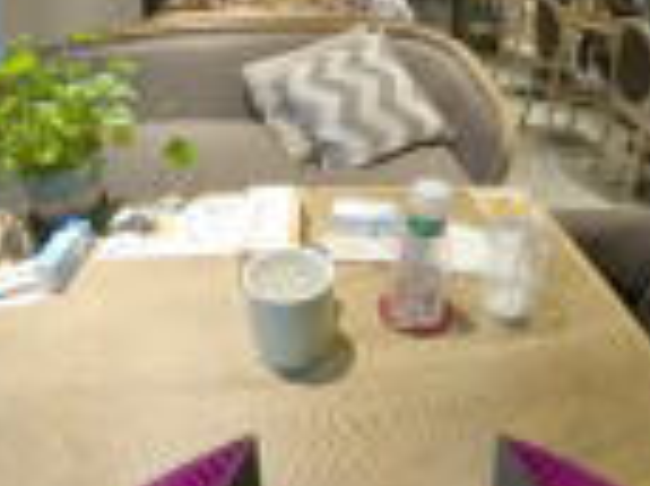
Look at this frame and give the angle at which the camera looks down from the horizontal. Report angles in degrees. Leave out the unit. 35
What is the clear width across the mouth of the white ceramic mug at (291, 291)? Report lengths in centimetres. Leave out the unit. 7.7
